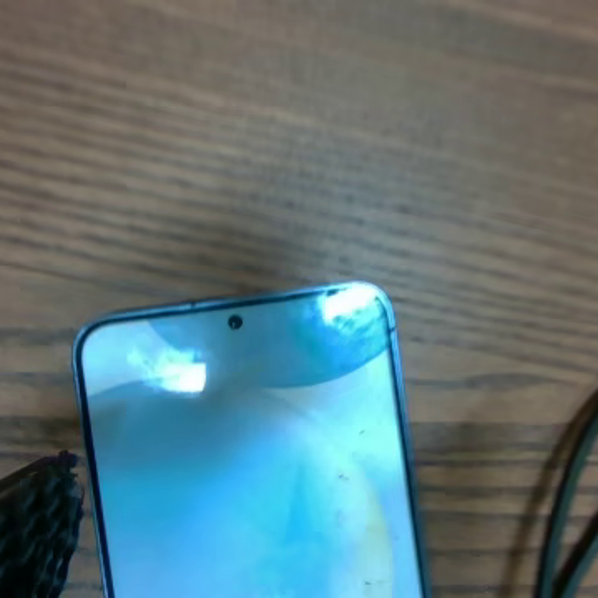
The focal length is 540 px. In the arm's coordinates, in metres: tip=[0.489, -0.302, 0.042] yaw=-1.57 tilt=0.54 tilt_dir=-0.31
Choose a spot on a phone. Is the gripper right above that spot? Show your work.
Phone: pixel (241, 396)
Going straight down, the gripper lands at: (309, 449)
Offset right in the picture ≈ -0.016 m
Offset up in the picture ≈ 0.013 m
Picture right, in the arm's axes = (cos(yaw), sin(yaw)) = (cos(-1.57), sin(-1.57)) = (0.001, -1.000)
Picture up, in the arm's axes = (-sin(yaw), cos(yaw)) = (1.000, 0.001)
Move = offset right × picture right + offset up × picture up = -0.016 × (0.001, -1.000) + 0.013 × (1.000, 0.001) = (0.013, 0.016) m
Goal = tip + move = (0.489, -0.302) + (0.013, 0.016) = (0.502, -0.286) m
Distance to move = √(0.013² + 0.016²) = 0.021 m
Lined up (within 0.02 m)? 0.021 ≥ 0.02, so no
